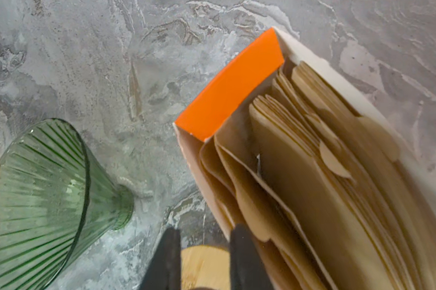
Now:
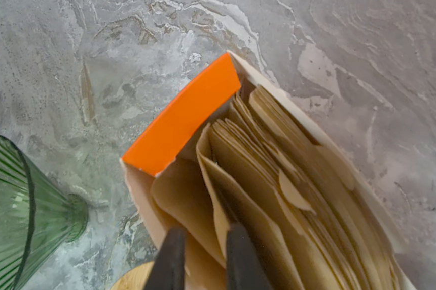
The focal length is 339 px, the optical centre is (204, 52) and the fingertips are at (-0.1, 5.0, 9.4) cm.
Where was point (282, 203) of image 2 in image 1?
[321, 174]
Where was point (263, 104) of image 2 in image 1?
[306, 78]
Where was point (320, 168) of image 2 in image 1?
[363, 139]
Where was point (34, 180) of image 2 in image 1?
[90, 159]
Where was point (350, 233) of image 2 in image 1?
[394, 209]
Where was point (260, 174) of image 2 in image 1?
[300, 147]
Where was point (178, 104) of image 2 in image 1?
[226, 74]
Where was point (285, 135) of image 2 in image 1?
[327, 107]
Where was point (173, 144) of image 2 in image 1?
[221, 111]
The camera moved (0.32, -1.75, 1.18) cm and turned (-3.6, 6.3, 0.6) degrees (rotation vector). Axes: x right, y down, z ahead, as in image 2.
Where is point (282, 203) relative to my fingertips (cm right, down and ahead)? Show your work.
In image 1: (321, 174)
Lens distortion: small
With the camera's turn undone = (321, 174) rotated by (3.6, -6.3, -0.6) degrees = (280, 146)
Shift in y = 146 - 203 = -57 px
Pixels from centre = 146 - 52 = 94 px
Depth = (focal length * move down - pixels from centre * move ahead) / shift = (339 * (-1.75) - 94 * 1.18) / (-57) = (-593.25 - 110.92) / (-57) = -704.17 / (-57) = 12.4 cm
Right of the camera ≈ 2.9 cm
Down from the camera ≈ 5.2 cm
Offset = (right, down, depth) - fingertips = (2.9, 5.2, 12.4) - (-0.1, 5.0, 9.4) = (3.0, 0.2, 3.0) cm
Is that point where the fingertips would close? no
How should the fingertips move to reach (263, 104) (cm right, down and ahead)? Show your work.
In image 1: (306, 78)
Lens distortion: small
With the camera's turn undone = (306, 78) rotated by (3.6, -6.3, -0.6) degrees = (266, 55)
Shift in y = 55 - 104 = -49 px
Pixels from centre = 55 - 52 = 3 px
Depth = (focal length * move down - pixels from centre * move ahead) / shift = (339 * (-1.75) - 3 * 1.18) / (-49) = (-593.25 - 3.54) / (-49) = -596.79 / (-49) = 12.2 cm
Right of the camera = (x - centre x) * depth / focal length = (263 - 204) * 12.2 / 339 = 2.1 cm
Down from the camera = (y - centre y) * depth / focal length = (104 - 52) * 12.2 / 339 = 1.9 cm
Offset = (right, down, depth) - fingertips = (2.1, 1.9, 12.2) - (-0.1, 5.0, 9.4) = (2.2, -3.1, 2.8) cm
Is that point where the fingertips would close? no
